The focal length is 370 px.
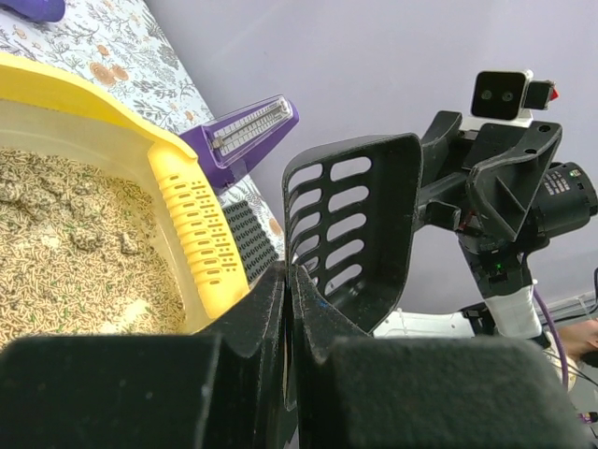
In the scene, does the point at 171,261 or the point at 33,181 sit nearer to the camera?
the point at 33,181

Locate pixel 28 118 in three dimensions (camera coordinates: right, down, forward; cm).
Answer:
(-24.4, -10.2, 33.6)

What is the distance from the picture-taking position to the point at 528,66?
24.81 inches

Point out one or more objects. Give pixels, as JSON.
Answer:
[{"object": "scoop", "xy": [360, 224]}]

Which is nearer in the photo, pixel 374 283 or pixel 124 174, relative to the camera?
pixel 374 283

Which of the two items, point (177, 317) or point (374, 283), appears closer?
point (374, 283)

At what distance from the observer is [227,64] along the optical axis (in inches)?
30.61

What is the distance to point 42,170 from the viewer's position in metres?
0.375

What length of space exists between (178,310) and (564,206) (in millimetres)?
421

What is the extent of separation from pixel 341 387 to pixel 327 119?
2.497 ft

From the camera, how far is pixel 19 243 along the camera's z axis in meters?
0.329

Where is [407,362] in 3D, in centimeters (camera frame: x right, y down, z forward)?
(1.0, 1.2, 3.3)

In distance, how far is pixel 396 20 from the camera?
2.180 ft

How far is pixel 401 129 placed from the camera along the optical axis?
0.719 metres

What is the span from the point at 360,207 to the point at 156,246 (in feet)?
1.138

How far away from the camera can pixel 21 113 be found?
32.6 cm

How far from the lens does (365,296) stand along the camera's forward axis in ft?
0.704

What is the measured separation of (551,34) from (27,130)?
774 millimetres
